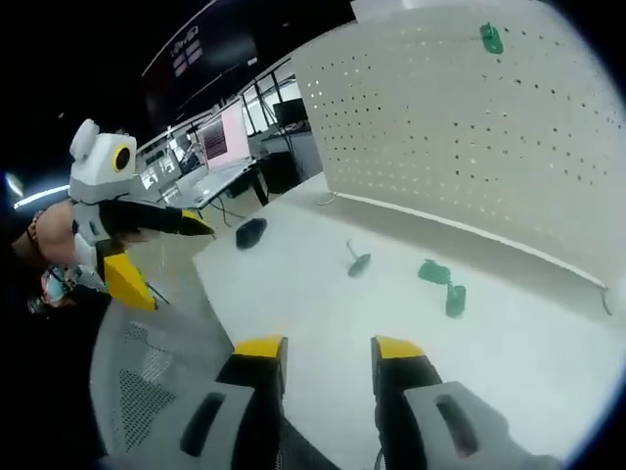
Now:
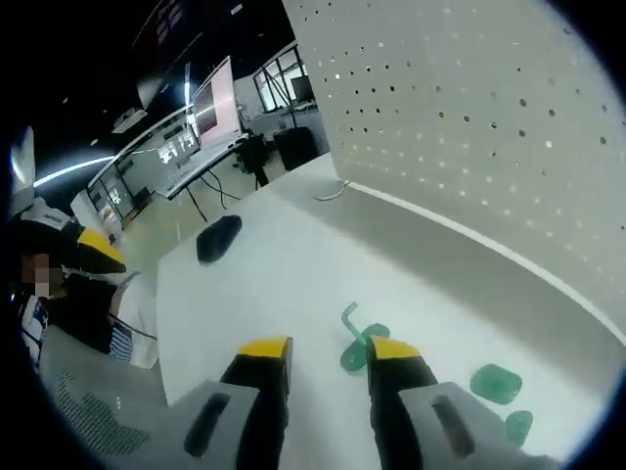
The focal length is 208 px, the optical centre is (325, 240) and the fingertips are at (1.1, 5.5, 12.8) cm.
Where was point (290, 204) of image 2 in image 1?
[300, 208]
